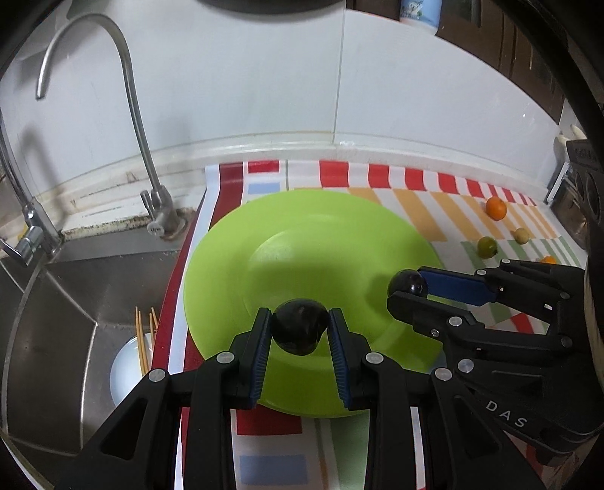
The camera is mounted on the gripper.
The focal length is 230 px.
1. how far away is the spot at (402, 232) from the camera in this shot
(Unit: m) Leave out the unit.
0.217
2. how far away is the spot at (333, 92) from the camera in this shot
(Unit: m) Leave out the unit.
0.244
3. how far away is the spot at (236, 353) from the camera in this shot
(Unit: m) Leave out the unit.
0.083
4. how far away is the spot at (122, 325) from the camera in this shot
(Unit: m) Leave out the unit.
0.350
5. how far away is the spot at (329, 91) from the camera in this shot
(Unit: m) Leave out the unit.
0.242
